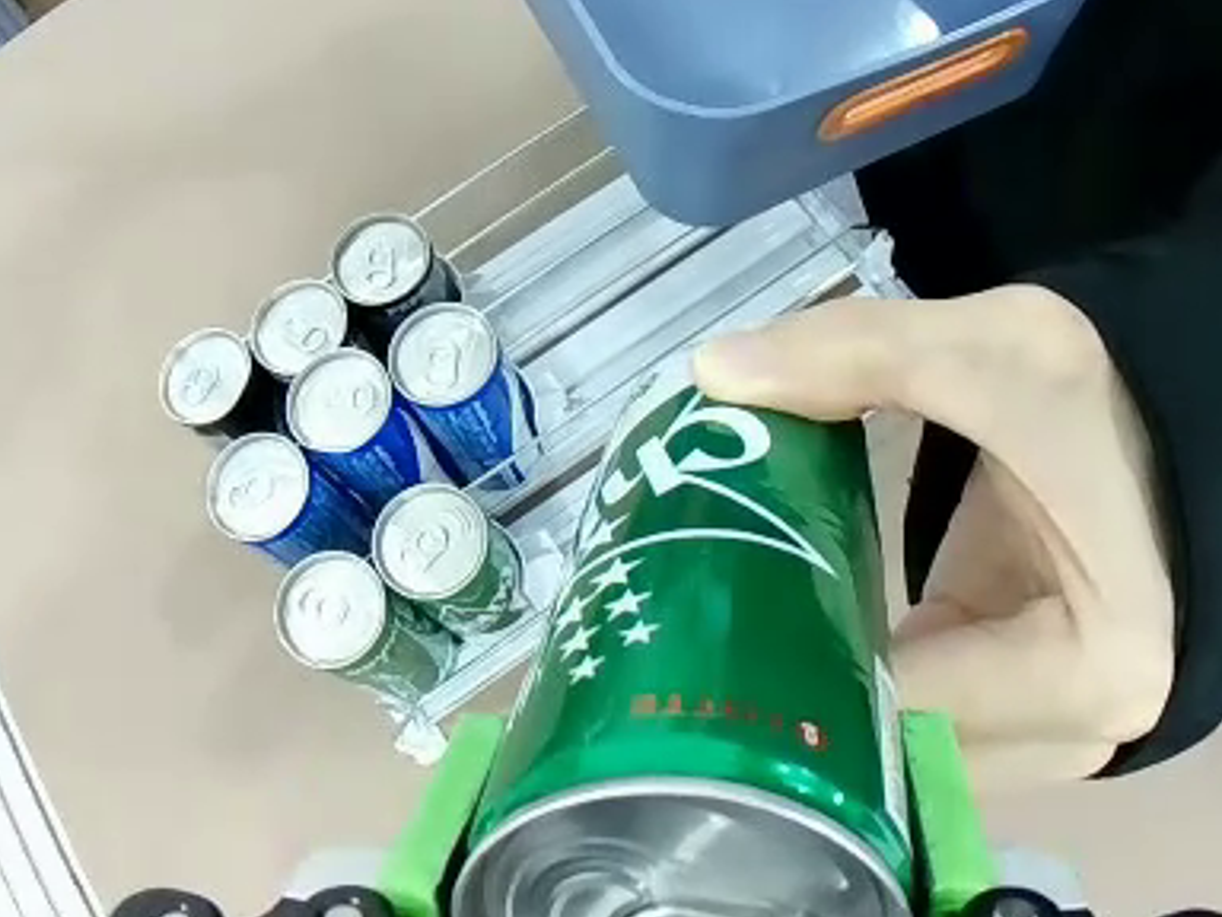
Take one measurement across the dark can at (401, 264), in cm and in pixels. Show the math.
Physical span ≈ 4.9 cm
Opposite edges: (351, 302), (430, 243)
Apparent span = √((430 − 351)² + (302 − 243)²) = 99 px
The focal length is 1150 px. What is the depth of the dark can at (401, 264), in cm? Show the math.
Distance = focal length × physical span ÷ apparent span = 1150 × 4.9 ÷ 99 = 56.9 cm
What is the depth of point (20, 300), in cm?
71.1
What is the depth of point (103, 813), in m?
0.596
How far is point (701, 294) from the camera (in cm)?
66.7
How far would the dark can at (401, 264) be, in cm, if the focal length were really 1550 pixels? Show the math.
Distance = focal length × physical span ÷ apparent span = 1550 × 4.9 ÷ 99 = 76.7 cm
